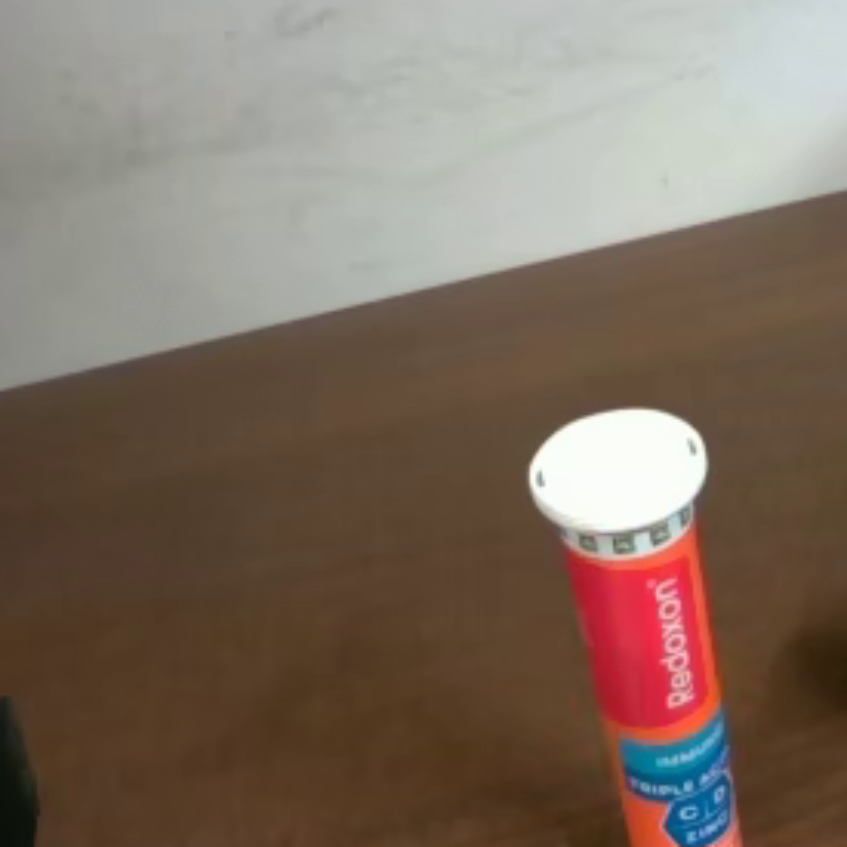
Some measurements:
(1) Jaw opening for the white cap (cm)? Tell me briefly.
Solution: roughly 3.2 centimetres
